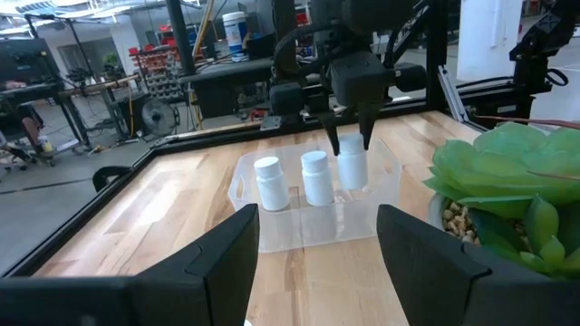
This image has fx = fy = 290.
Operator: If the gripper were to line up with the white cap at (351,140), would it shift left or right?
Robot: right
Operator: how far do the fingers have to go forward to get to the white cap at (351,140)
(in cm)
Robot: 28.7 cm
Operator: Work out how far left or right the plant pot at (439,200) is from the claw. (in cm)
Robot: right by 8.5 cm
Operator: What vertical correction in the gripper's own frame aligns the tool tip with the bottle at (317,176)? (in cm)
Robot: down by 9.7 cm
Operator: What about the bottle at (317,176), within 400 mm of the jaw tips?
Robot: yes
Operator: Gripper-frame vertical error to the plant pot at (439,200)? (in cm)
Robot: down by 3.1 cm
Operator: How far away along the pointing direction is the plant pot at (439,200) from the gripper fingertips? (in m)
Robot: 0.075 m
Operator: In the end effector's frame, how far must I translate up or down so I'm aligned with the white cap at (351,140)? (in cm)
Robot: down by 4.8 cm
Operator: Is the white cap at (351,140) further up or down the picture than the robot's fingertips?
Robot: up
